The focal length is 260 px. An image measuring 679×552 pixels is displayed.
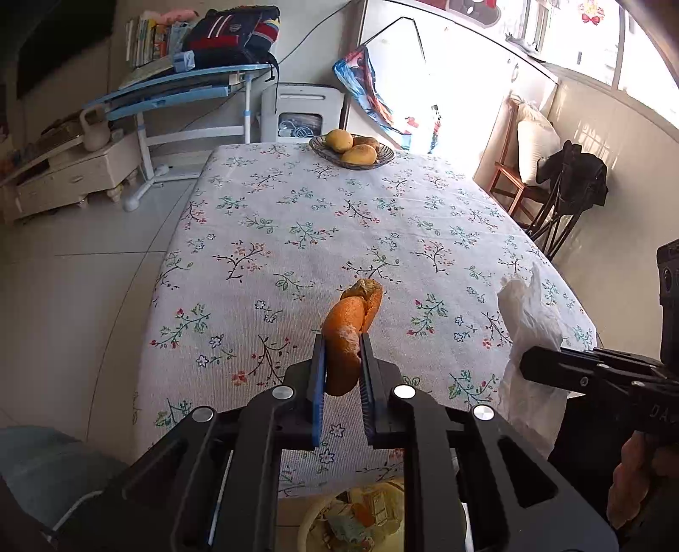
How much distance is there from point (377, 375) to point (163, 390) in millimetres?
142

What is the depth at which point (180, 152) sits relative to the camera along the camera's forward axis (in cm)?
116.7

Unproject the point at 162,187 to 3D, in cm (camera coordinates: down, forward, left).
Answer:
(-46.1, 107.5, 90.8)

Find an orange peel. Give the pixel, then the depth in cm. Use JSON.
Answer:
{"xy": [349, 335], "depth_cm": 11.0}

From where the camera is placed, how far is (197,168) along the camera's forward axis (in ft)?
3.93

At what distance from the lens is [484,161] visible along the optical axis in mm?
1203

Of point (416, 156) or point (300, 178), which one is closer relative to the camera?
point (300, 178)

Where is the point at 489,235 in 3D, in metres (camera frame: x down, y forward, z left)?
(-0.057, 0.317, -0.209)

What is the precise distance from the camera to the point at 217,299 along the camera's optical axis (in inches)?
7.54

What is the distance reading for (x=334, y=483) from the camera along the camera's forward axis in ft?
0.40

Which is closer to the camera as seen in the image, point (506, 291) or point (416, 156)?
point (506, 291)

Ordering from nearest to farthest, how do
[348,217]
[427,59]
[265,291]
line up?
[265,291] < [348,217] < [427,59]

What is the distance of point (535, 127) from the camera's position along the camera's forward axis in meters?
0.88

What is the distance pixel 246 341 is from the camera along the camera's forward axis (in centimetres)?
17.2

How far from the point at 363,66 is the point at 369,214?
36.36 inches

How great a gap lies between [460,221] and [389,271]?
0.17 metres

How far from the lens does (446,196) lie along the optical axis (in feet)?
1.24

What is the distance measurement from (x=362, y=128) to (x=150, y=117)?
113.6cm
